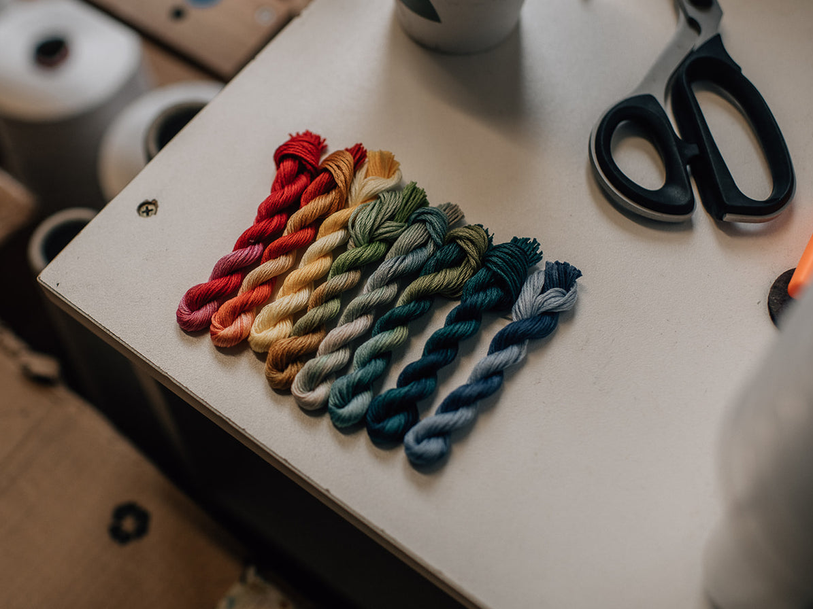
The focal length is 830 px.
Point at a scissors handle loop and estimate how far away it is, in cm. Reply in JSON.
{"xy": [707, 150], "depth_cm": 34.5}
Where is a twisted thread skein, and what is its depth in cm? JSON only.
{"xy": [373, 302], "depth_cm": 32.6}
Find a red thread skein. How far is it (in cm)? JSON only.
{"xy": [260, 232], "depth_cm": 34.2}
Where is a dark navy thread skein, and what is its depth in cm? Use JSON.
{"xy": [452, 336], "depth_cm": 31.5}
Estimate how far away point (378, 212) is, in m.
0.341
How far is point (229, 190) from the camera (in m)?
0.361
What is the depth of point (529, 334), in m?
0.317
